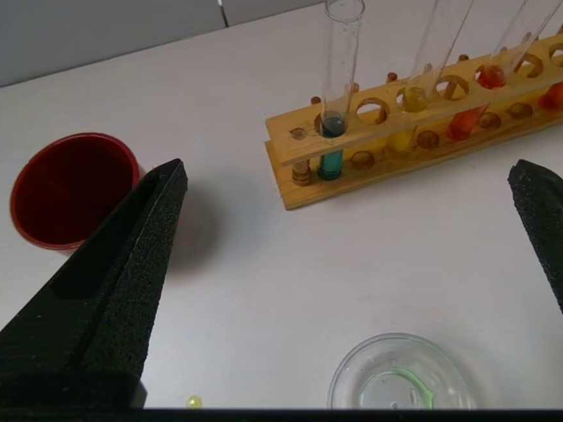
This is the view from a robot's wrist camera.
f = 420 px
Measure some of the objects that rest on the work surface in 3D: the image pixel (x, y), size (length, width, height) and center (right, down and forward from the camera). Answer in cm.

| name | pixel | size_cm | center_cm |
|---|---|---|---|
| red cup | [66, 190] | [8.2, 4.9, 9.0] | [-14.1, -0.8, 32.5] |

